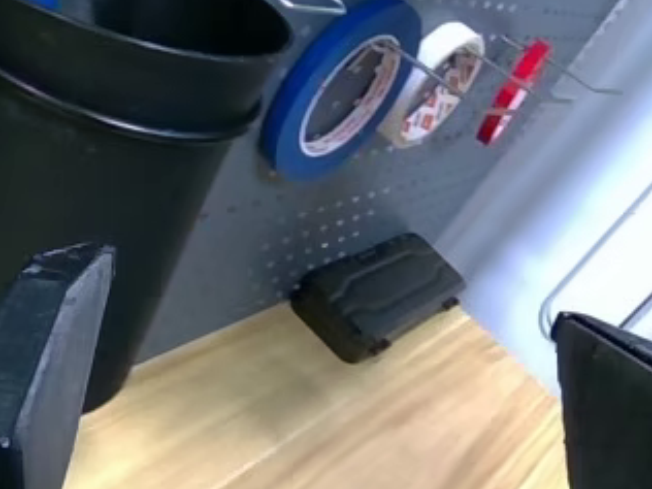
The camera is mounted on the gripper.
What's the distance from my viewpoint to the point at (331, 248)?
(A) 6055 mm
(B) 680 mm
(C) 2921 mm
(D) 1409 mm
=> B
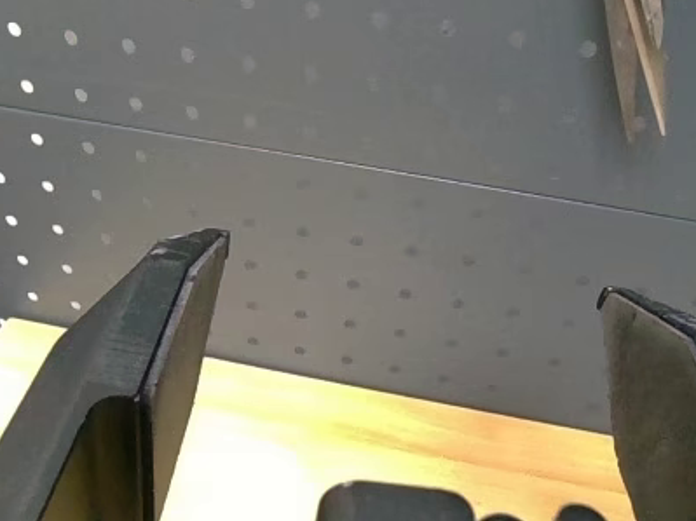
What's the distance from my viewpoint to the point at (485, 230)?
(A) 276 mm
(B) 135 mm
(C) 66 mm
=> A
